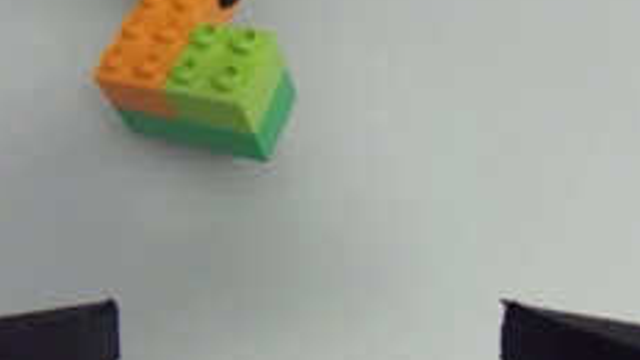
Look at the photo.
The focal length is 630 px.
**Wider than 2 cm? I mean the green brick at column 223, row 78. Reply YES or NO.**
YES.

